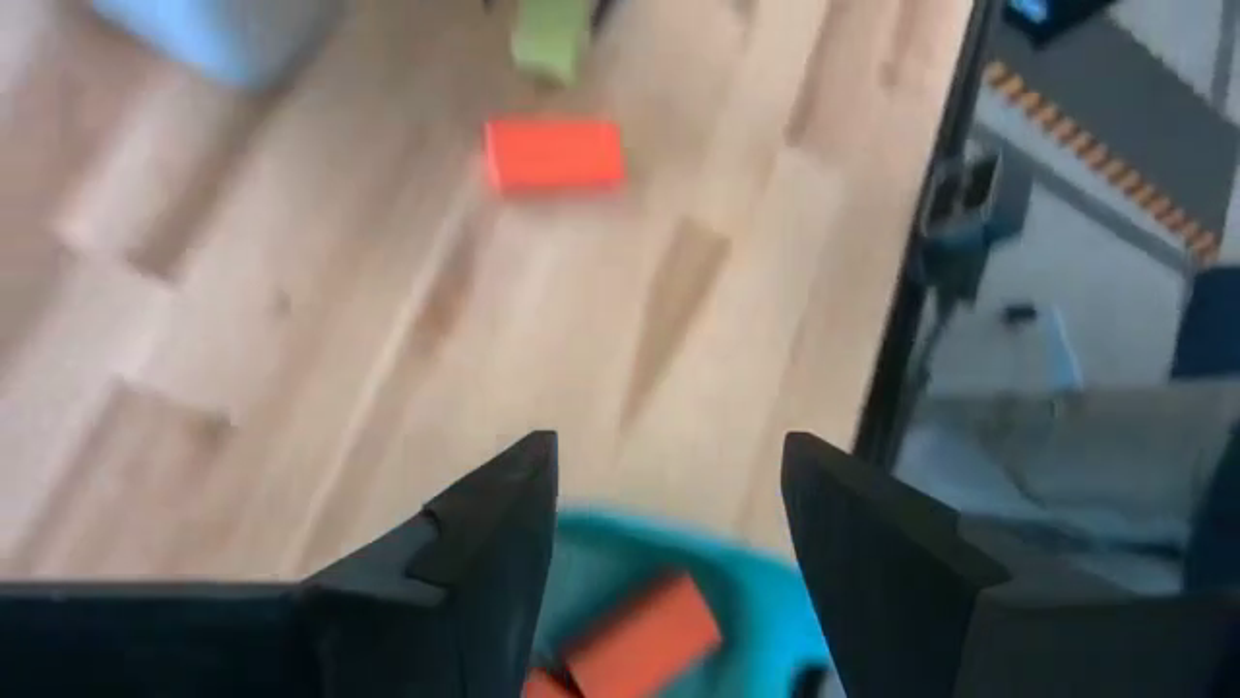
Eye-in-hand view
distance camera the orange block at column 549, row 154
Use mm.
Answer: ~285 millimeters
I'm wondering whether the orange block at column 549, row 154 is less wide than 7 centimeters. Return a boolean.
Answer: True
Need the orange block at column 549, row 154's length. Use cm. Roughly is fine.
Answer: ~6 centimeters
